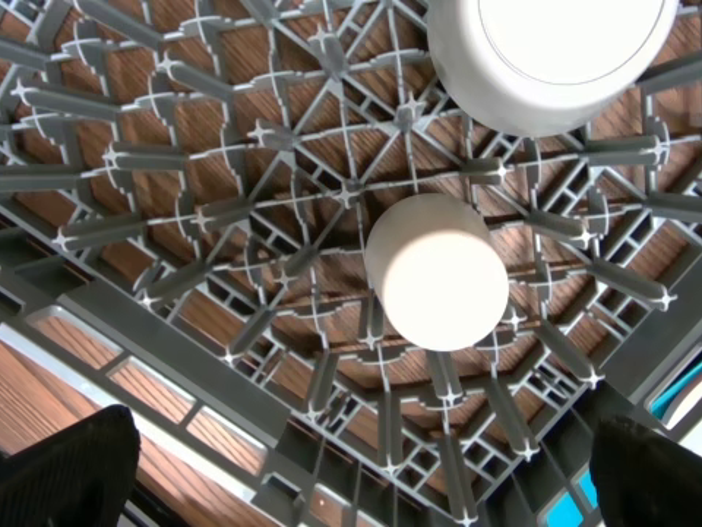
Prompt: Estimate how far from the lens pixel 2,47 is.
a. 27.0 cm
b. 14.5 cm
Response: a. 27.0 cm

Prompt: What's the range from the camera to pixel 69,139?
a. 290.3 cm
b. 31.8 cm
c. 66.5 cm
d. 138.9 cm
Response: b. 31.8 cm

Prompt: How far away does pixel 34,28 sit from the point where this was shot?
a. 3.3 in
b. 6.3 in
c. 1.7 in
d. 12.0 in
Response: d. 12.0 in

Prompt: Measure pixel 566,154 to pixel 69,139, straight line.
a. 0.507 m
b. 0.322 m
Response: b. 0.322 m

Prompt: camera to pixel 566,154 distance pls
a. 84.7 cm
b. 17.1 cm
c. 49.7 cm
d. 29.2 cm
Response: d. 29.2 cm

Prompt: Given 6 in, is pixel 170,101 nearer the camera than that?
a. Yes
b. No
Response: b. No

